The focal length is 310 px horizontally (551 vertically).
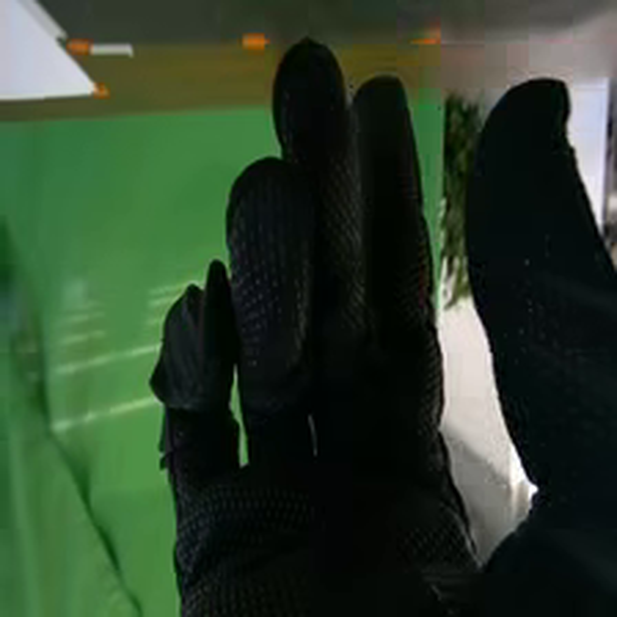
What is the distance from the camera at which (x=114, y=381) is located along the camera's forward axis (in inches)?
41.53

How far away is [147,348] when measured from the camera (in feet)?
3.528

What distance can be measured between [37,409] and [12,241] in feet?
1.001

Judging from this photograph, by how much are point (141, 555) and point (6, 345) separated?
58.0 cm

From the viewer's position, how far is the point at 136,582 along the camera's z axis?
3.755 ft

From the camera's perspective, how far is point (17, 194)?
0.957 meters

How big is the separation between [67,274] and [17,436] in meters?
0.325

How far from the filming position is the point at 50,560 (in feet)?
3.404

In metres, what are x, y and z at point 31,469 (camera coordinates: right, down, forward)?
(-0.904, 0.297, 0.997)

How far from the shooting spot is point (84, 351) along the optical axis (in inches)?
40.22

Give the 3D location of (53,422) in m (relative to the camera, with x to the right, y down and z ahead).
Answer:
(-0.844, 0.215, 1.010)

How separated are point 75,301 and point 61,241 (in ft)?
0.374

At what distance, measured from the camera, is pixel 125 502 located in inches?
43.46

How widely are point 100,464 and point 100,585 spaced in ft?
0.846

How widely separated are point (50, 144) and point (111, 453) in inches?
23.38

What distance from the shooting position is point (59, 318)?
99.7cm

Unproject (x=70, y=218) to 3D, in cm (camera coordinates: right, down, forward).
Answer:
(-76.8, -15.6, 98.1)

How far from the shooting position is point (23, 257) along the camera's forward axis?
3.165 feet
